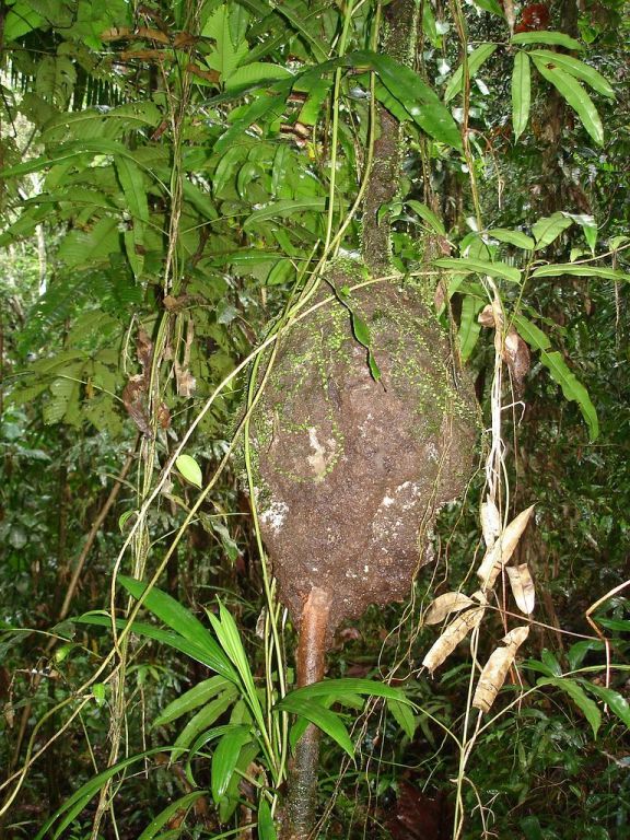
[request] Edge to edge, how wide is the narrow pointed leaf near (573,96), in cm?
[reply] Around 3.1 centimetres, I'd say.
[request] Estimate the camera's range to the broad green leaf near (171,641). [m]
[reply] It's 1.438 metres away.
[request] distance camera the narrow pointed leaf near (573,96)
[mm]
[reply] Looks like 1465 millimetres.
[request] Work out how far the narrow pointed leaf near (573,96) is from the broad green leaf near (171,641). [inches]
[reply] Estimated: 38.4 inches.
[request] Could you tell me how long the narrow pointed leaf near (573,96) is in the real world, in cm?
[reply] About 16.1 centimetres, I think.
